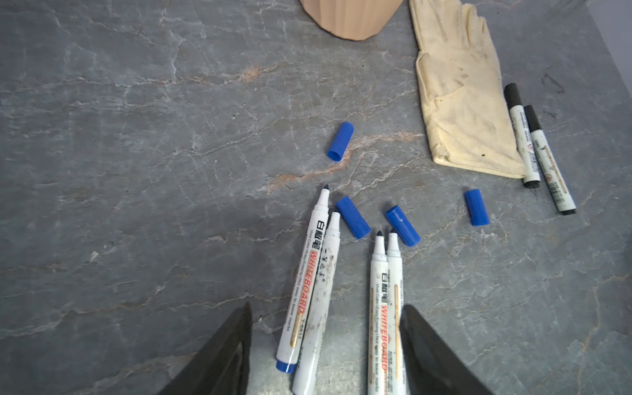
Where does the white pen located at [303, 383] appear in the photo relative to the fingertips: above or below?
In the photo, the white pen located at [303, 383] is below the fingertips.
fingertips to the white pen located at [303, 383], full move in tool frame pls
The TCP reaches the white pen located at [303, 383] after a tool-frame translation of 1.0 cm left, 7.6 cm down and 1.5 cm forward.
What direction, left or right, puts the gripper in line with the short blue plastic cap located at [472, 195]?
To grasp the short blue plastic cap located at [472, 195], the jaws have to slide right.
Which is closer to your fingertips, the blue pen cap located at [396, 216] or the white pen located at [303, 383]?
The hand is nearer to either the blue pen cap located at [396, 216] or the white pen located at [303, 383], and that one is the white pen.
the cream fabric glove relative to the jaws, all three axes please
To touch the cream fabric glove, the robot must shift its gripper 17.7 cm right, 5.6 cm up and 22.1 cm forward.
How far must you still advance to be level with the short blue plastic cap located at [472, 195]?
The axial distance from the jaws to the short blue plastic cap located at [472, 195] is 14.0 cm.
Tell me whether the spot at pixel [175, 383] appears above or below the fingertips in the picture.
In the picture, the spot at pixel [175, 383] is below the fingertips.
